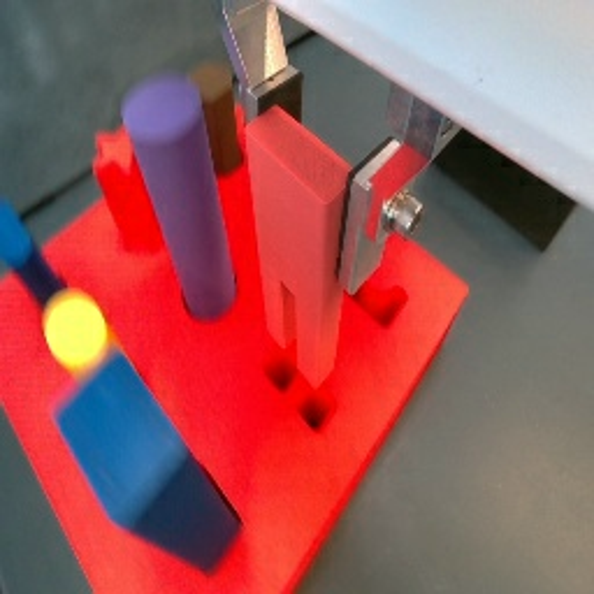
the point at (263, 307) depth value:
22.7 cm
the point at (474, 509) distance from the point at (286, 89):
21.2 cm
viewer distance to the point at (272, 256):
14.7 cm
